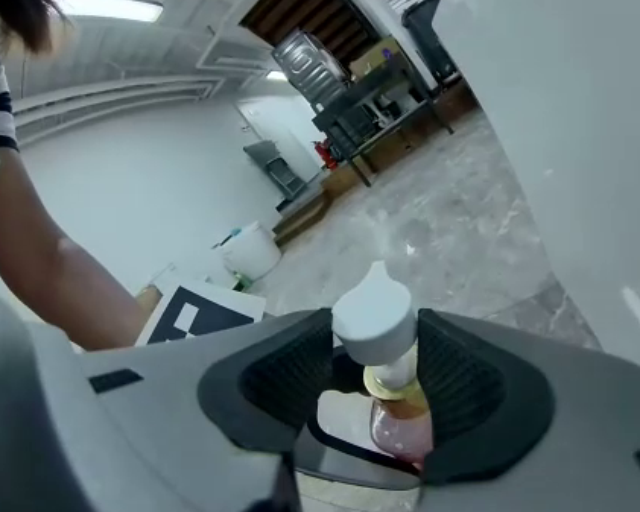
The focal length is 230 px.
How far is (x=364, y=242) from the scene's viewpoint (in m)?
1.256

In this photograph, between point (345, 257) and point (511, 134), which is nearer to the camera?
point (511, 134)

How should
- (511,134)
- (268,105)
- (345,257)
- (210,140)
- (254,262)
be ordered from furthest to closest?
1. (268,105)
2. (210,140)
3. (254,262)
4. (345,257)
5. (511,134)

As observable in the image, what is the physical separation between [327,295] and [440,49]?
2516 millimetres

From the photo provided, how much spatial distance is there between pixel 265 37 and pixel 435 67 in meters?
2.396

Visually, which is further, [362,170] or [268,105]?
[268,105]

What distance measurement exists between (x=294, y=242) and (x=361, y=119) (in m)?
1.568

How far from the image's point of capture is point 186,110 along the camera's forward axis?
2.709 metres

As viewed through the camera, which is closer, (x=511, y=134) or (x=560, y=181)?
(x=560, y=181)

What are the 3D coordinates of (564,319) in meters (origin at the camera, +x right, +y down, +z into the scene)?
(0.447, 0.157, 0.294)

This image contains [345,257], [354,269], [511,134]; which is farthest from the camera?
[345,257]

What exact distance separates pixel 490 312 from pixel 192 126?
11.931ft

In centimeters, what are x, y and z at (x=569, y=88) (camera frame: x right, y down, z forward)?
(14.5, -9.3, 6.1)

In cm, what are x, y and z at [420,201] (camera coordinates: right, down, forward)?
(51.8, -27.5, 109.6)

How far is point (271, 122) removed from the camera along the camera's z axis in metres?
4.101

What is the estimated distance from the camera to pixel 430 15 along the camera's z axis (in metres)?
1.311

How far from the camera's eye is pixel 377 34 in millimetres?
2494

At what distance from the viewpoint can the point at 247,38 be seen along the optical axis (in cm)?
234.5

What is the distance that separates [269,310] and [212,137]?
2707 mm

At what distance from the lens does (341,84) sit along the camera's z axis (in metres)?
2.094

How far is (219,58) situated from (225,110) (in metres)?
0.934

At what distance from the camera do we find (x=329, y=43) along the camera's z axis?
8.744ft

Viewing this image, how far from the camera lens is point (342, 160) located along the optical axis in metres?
2.950
